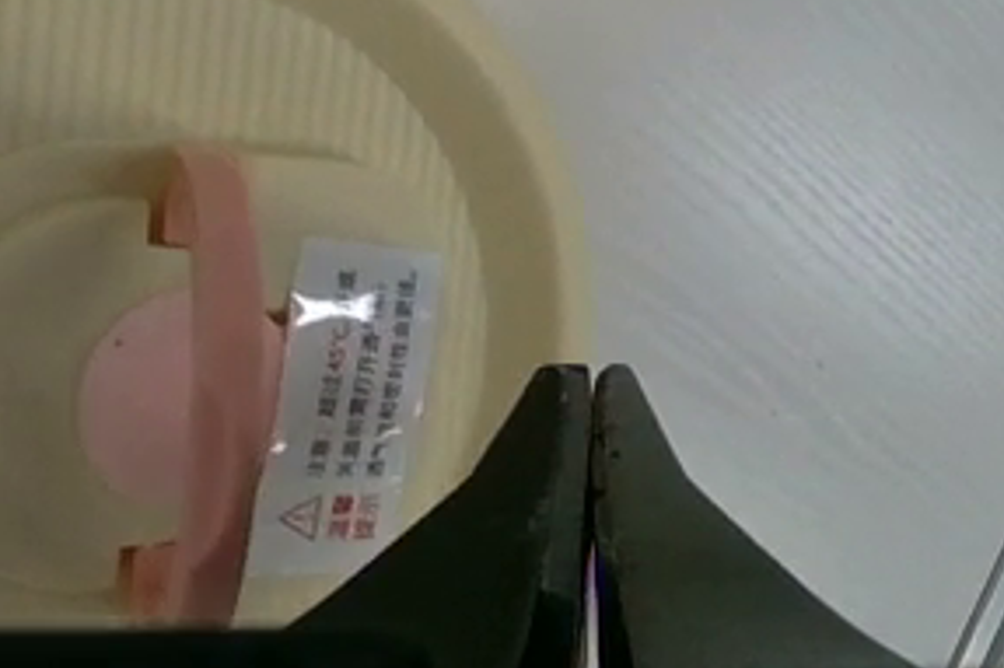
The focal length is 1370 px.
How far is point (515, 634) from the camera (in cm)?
7.8
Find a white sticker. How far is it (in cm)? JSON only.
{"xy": [365, 302], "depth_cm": 16.1}
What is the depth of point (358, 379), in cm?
16.2
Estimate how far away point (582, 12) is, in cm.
25.0
